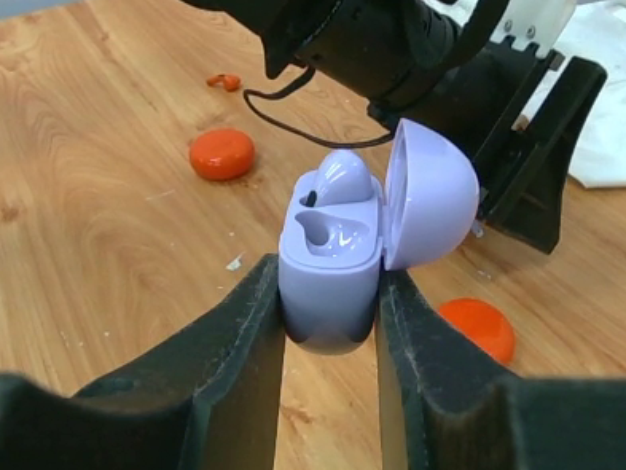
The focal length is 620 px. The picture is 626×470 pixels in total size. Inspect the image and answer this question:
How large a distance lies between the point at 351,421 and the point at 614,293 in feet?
0.60

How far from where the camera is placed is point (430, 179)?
4.56 inches

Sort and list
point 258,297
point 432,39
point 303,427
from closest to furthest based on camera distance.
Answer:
point 258,297, point 432,39, point 303,427

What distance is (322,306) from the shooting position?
121 millimetres

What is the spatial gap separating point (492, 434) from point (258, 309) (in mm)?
72

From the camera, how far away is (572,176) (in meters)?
0.45

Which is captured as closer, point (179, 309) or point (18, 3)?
point (179, 309)

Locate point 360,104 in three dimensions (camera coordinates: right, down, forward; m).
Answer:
(0.043, -0.115, 0.537)

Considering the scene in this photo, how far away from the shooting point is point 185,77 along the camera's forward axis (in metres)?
0.58

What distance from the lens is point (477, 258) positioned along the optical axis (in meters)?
0.40

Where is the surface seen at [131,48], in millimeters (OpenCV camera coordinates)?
(-183, -189, 628)

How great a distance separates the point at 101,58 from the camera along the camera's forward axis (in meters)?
0.62

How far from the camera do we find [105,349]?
14.41 inches

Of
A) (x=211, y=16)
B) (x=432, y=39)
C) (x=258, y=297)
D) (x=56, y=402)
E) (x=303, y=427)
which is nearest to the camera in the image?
(x=56, y=402)

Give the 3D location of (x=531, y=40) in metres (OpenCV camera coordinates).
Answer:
(0.114, -0.102, 0.310)

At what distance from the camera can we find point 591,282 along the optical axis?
0.38 m

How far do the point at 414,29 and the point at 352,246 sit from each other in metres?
0.18

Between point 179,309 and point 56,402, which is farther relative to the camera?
point 179,309

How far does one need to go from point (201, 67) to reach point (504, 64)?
0.36m

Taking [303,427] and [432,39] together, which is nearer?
[432,39]

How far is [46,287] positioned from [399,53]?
0.27 m

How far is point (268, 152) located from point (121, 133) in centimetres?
12.7

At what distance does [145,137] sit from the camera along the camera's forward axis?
20.28 inches
